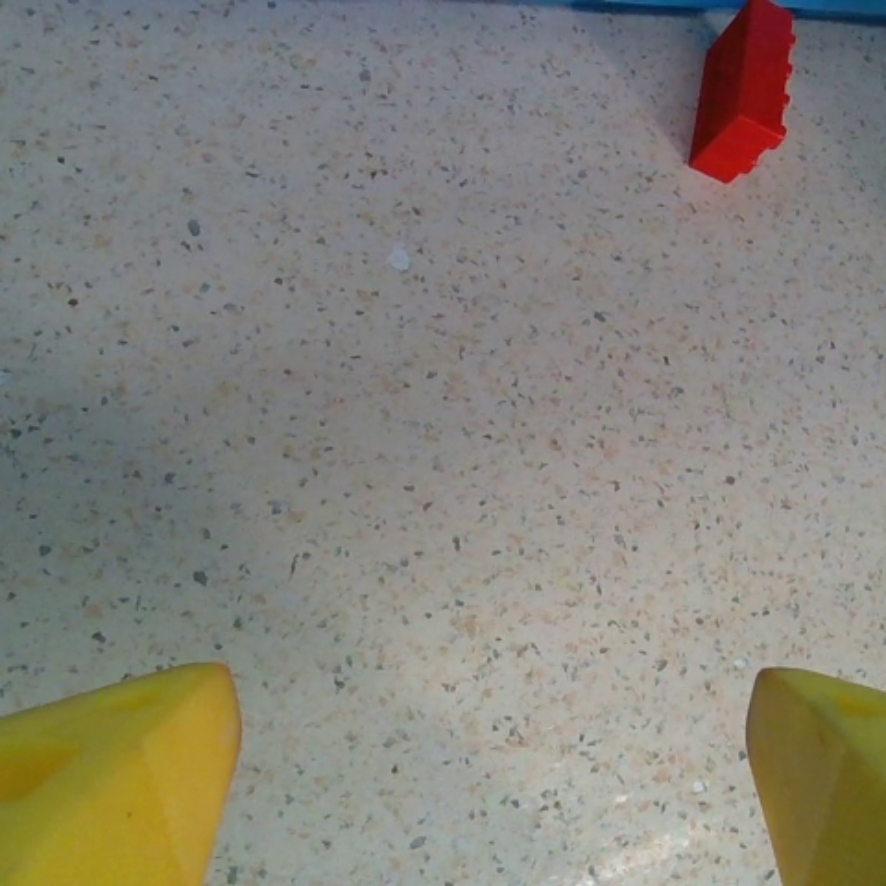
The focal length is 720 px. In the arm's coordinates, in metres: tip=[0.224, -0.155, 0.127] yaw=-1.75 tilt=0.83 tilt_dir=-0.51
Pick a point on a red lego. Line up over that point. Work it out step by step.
Red lego: pixel (746, 69)
Going straight down, the gripper lands at: (349, 682)
Error right in the image ≈ 0.127 m
Error up in the image ≈ 0.218 m
Image right, in the arm's axes = (cos(yaw), sin(yaw)) = (cos(-1.75), sin(-1.75)) = (-0.178, -0.984)
Image up, in the arm's axes = (-sin(yaw), cos(yaw)) = (0.984, -0.178)
Move = error right × image right + error up × image up = 0.127 × (-0.178, -0.984) + 0.218 × (0.984, -0.178) = (0.192, -0.164) m
Goal = tip + move = (0.224, -0.155) + (0.192, -0.164) = (0.416, -0.319) m
Distance to move = √(0.192² + (-0.164)²) = 0.253 m
Lined up to begin with (within 0.02 m)? 0.253 ≥ 0.02, so no
